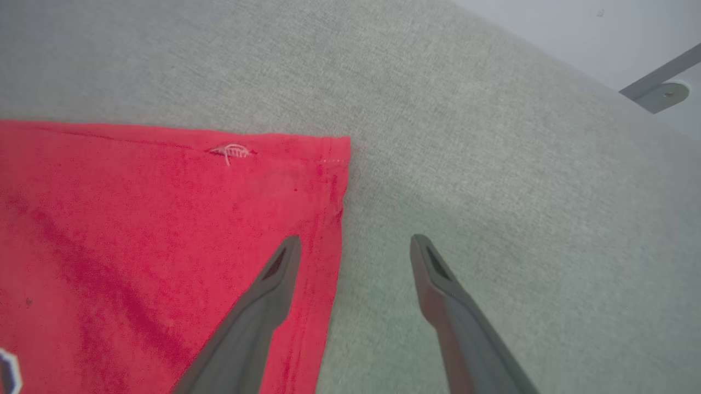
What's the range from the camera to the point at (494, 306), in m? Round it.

0.17 meters.

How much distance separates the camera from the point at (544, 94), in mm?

202 millimeters.

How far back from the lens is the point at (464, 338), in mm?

66 millimeters.

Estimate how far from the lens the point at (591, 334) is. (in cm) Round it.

17 centimeters.

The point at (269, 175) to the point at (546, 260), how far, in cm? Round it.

19 centimeters.

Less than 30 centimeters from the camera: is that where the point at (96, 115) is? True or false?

True.

